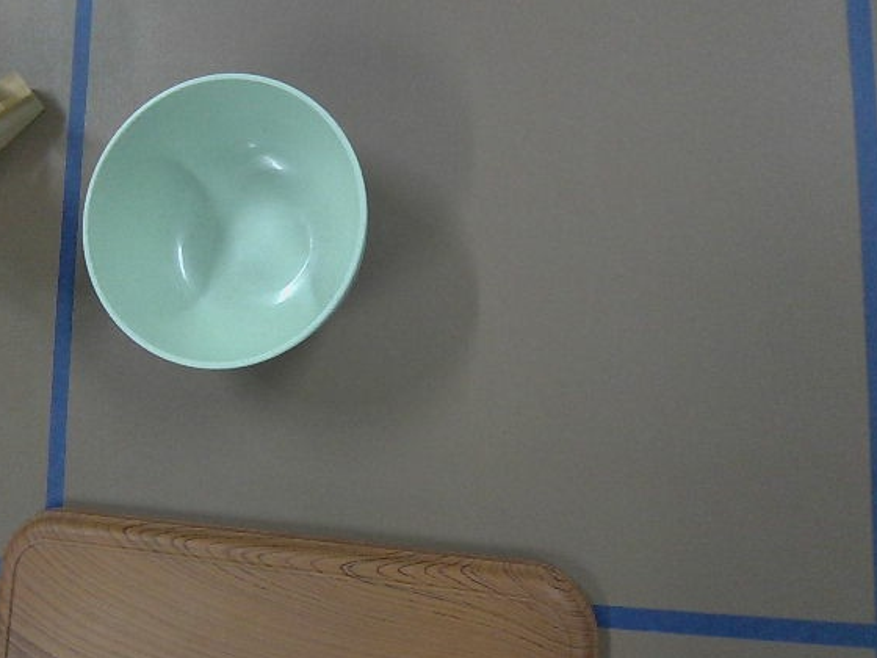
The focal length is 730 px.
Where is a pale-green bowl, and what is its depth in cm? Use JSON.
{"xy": [226, 212], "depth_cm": 38.0}
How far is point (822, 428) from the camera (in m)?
0.322
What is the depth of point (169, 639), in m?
0.356
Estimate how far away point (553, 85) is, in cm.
36.1
